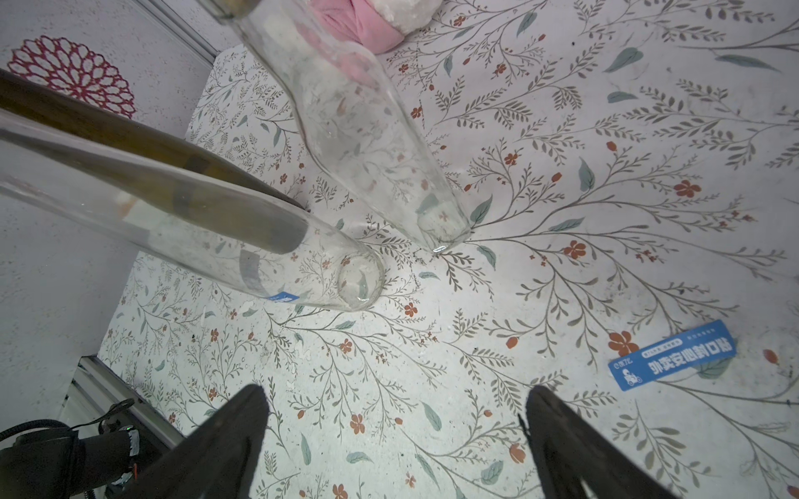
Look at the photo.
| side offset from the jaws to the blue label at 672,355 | 20 cm to the right |
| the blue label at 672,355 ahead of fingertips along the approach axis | 9 cm |
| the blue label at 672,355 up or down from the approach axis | down |
